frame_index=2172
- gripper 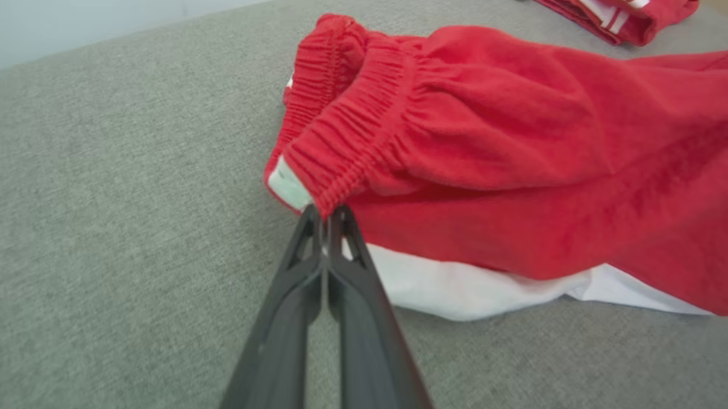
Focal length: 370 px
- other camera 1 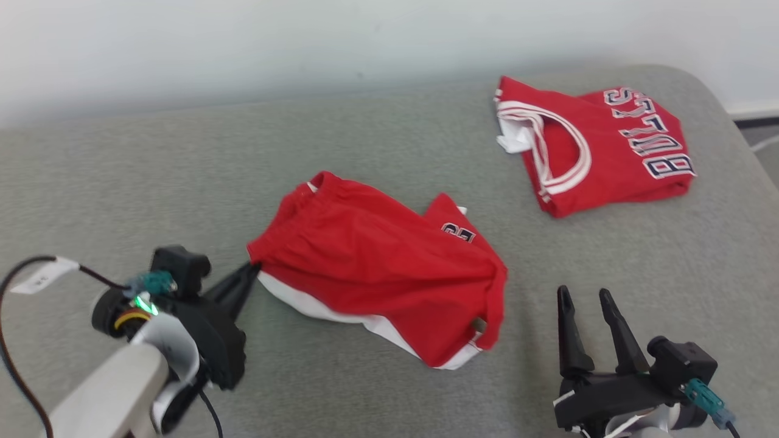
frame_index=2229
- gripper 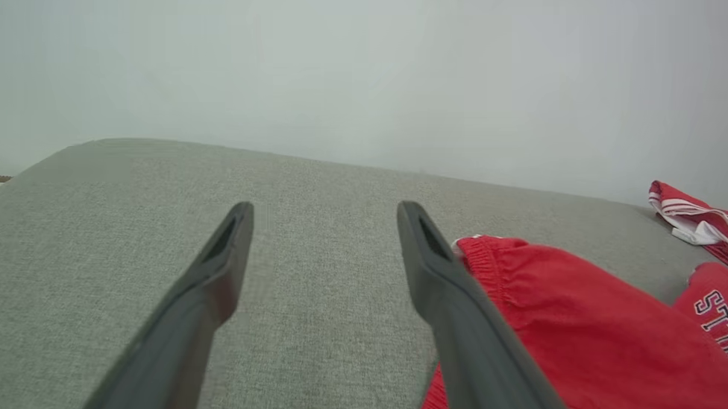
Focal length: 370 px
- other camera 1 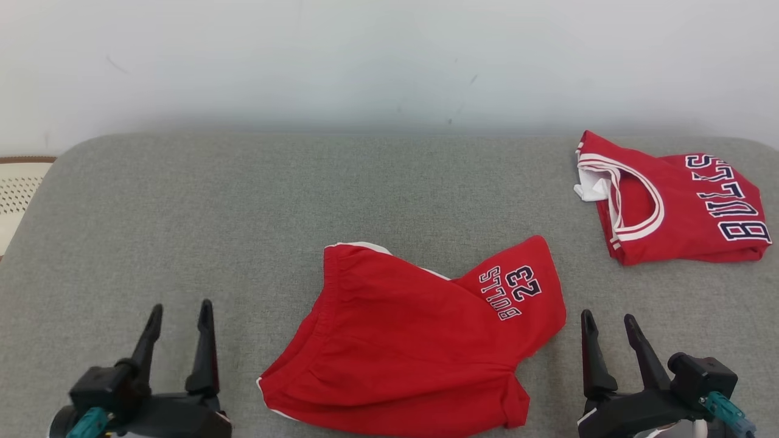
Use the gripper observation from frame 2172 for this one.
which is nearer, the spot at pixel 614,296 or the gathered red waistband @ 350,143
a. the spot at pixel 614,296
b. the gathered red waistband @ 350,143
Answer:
b
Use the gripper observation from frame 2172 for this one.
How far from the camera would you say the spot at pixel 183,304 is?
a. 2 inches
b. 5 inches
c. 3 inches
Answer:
b
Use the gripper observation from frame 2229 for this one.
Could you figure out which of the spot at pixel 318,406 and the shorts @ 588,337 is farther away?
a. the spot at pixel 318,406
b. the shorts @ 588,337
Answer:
b
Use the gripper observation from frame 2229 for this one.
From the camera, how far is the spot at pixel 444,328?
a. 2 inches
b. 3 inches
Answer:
b
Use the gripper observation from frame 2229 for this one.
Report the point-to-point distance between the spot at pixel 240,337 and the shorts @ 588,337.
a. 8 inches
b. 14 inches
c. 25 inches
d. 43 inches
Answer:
a
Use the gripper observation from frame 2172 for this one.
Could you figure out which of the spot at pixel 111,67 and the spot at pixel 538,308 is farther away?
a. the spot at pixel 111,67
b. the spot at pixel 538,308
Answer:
a
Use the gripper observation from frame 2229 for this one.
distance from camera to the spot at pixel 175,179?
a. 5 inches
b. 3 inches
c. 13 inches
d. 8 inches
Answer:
c
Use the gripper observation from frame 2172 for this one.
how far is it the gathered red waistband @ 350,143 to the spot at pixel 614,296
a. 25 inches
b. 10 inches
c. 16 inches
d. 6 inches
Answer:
d
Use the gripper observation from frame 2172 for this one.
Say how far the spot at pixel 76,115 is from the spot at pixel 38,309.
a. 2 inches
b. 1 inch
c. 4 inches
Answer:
c
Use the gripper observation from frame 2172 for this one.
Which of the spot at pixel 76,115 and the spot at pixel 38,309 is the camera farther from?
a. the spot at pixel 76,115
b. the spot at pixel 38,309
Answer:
a
